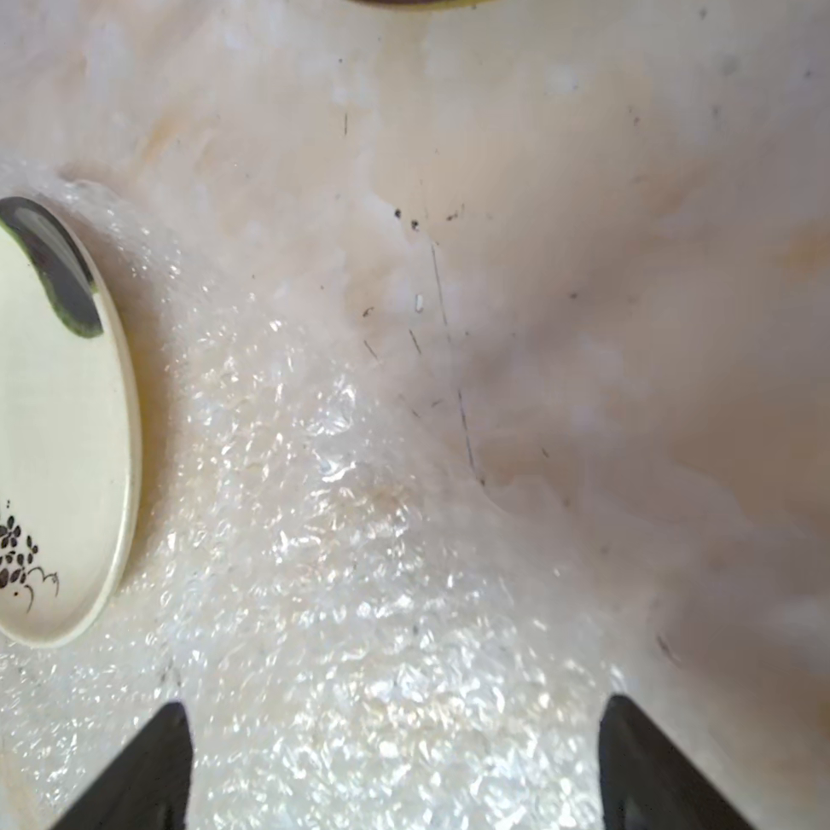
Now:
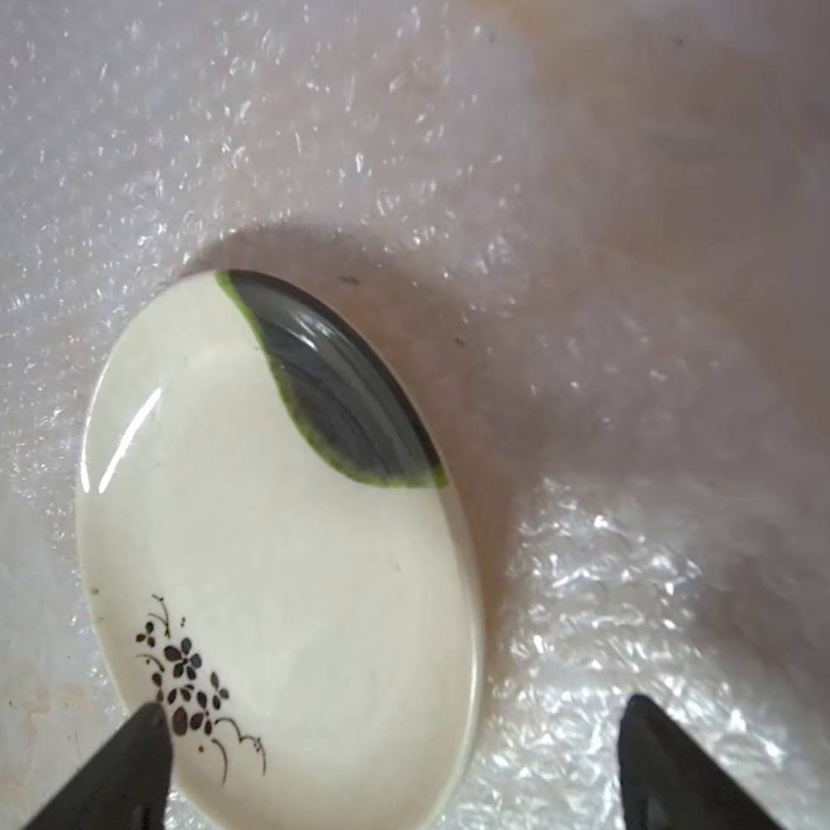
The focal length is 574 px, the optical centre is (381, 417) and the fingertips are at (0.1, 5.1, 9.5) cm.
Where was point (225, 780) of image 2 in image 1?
[30, 608]
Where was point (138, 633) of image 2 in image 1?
out of view
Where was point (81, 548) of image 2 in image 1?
out of view
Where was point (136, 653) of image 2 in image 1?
out of view
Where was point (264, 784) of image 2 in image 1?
[55, 602]
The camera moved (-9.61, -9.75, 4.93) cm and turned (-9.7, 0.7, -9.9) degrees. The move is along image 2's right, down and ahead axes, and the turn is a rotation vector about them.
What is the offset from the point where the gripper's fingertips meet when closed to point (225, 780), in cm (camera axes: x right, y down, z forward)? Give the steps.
Match in image 1: (30, 608)
Lens distortion: small
Corrected for the turn = (30, 608) rotated by (9.7, -0.7, 9.9) degrees = (13, 445)
Disparity in y = 445 - 780 = -335 px
Pixels from centre = 445 - 417 = 28 px
Depth = (focal length * move down - pixels from centre * move ahead) / disparity = (574 * (-9.75) - 28 * 4.93) / (-335) = (-5596.5 - 138.04) / (-335) = -5734.54 / (-335) = 17.1 cm
Right of the camera ~ -4.7 cm
Down from the camera ~ 10.1 cm
From the fingertips = (right, down, depth) - fingertips = (-4.7, 10.1, 17.1) - (0.1, 5.1, 9.5) = (-4.8, 5.0, 7.6) cm
If I closed now, would that point be between the fingertips? no
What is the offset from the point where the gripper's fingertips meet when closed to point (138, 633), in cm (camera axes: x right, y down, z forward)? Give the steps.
Match in image 1: out of view, so can't triangulate
Depth by eye ~ 20.0 cm
Right of the camera ~ -8.5 cm
Down from the camera ~ 7.0 cm
From the fingertips = (right, down, depth) - fingertips = (-8.5, 7.0, 20.0) - (0.1, 5.1, 9.5) = (-8.6, 1.9, 10.5) cm
If I closed now, would that point be between the fingertips? no
